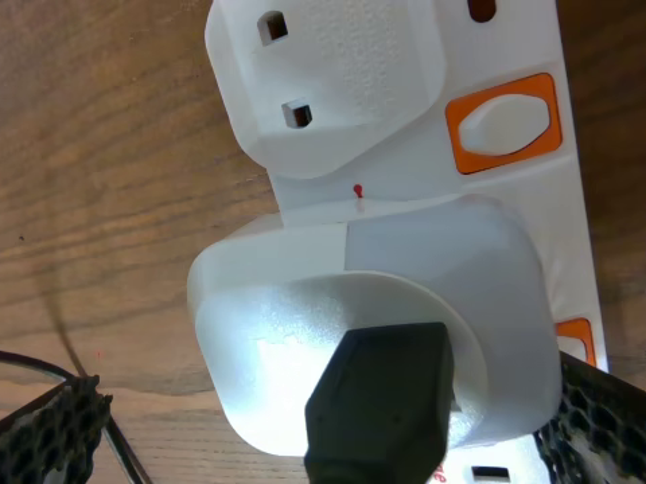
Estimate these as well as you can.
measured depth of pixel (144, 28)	12.9 cm
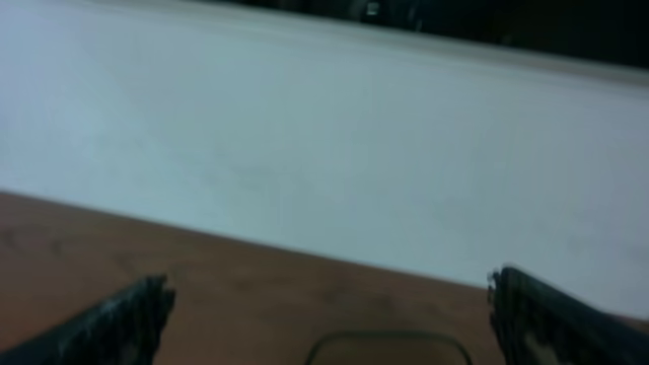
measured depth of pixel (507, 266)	55.7 cm
